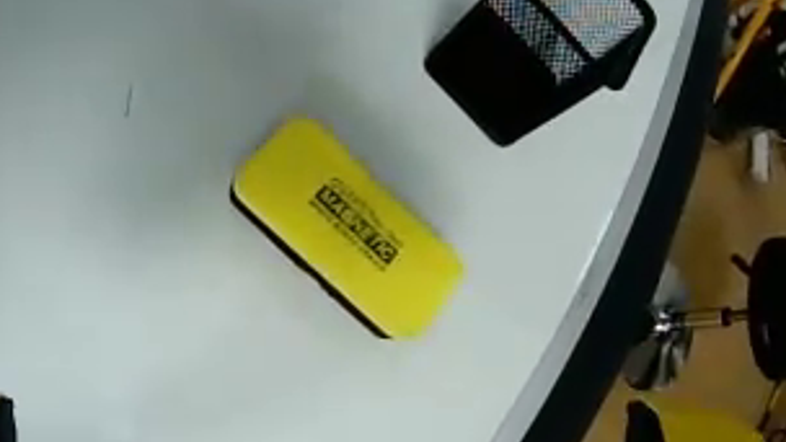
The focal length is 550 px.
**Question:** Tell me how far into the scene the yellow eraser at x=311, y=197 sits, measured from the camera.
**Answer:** I'd estimate 24.3 cm.

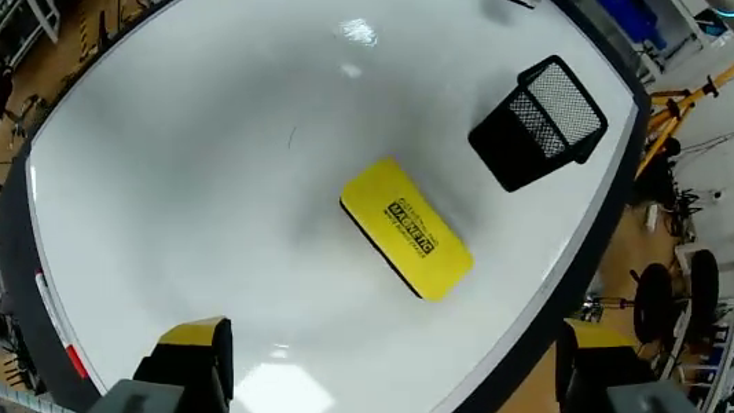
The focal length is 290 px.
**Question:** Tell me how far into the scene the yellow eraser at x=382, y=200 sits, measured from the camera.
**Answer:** I'd estimate 21.4 cm.

